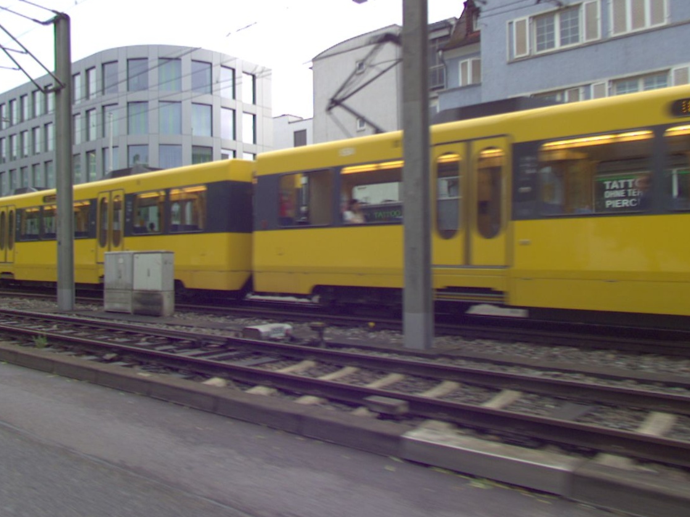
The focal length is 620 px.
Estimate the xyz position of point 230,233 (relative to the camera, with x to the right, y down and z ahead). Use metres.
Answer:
(-2.62, -0.54, 13.78)

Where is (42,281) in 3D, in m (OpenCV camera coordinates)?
(-10.00, 0.74, 19.66)

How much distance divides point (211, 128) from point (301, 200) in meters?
41.4

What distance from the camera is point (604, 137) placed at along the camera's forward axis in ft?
29.3

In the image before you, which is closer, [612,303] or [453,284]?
[612,303]

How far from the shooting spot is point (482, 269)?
32.8ft

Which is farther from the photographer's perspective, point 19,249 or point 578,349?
point 19,249

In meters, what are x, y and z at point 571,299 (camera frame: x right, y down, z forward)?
(3.25, 0.57, 9.17)

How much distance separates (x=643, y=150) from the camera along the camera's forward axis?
35.3 feet

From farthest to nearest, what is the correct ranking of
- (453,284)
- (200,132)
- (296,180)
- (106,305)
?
(200,132) > (106,305) > (296,180) > (453,284)

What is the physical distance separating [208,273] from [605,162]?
8.86 m

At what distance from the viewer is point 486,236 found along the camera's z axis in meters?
9.95

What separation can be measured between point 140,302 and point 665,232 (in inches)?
400

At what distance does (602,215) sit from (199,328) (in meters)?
7.06

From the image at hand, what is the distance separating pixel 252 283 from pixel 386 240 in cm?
365

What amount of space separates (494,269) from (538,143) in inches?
78.0

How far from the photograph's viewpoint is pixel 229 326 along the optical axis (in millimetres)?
11510

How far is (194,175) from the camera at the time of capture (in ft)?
48.1

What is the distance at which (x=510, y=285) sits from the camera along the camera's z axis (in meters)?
9.72

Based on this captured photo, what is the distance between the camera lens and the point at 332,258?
11901 mm

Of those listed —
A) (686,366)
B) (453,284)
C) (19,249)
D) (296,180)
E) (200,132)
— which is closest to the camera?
(686,366)

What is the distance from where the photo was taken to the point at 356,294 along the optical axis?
12593 mm

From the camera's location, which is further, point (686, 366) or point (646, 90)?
point (646, 90)
